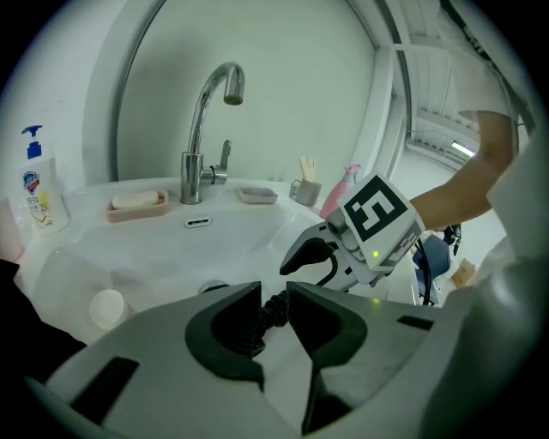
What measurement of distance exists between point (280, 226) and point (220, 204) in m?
0.19

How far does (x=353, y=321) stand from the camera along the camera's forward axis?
0.04m

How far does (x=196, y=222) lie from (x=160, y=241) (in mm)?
78

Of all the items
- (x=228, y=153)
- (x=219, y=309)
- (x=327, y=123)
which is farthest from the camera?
(x=327, y=123)

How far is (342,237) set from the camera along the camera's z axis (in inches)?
5.74

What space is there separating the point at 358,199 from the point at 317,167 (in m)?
0.82

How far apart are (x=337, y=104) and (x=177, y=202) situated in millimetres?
1060

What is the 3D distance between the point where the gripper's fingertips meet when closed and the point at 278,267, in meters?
0.26

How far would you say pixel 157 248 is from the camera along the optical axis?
0.643 ft

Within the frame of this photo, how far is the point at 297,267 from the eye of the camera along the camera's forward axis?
219 mm

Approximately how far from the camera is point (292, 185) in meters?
0.51

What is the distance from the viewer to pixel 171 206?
225 mm

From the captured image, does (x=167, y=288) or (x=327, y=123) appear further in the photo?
(x=327, y=123)

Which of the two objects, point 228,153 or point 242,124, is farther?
point 242,124

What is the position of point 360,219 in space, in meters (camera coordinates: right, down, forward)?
(0.087, 0.001, 0.118)

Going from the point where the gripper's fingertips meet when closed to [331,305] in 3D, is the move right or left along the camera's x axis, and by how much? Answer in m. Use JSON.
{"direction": "right", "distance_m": 0.022}

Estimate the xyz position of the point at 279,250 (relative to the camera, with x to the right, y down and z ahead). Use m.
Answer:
(0.016, 0.096, 0.389)

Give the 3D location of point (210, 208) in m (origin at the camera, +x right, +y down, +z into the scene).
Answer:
(-0.138, -0.023, 0.268)

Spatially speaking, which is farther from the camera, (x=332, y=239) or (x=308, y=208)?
(x=308, y=208)

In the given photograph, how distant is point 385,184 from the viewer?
0.10 metres

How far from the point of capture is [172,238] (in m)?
0.21

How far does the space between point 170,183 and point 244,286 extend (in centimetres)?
29.7

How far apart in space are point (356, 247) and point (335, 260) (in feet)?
0.12

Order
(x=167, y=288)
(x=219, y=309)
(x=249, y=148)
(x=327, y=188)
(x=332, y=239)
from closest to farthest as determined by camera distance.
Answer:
1. (x=219, y=309)
2. (x=332, y=239)
3. (x=167, y=288)
4. (x=249, y=148)
5. (x=327, y=188)

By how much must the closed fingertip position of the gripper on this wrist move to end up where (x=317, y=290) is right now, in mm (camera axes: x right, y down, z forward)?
(23, -4, -28)

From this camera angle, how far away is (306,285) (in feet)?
0.31

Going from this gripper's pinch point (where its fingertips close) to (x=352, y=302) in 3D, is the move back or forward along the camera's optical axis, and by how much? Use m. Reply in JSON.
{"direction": "back", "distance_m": 0.053}
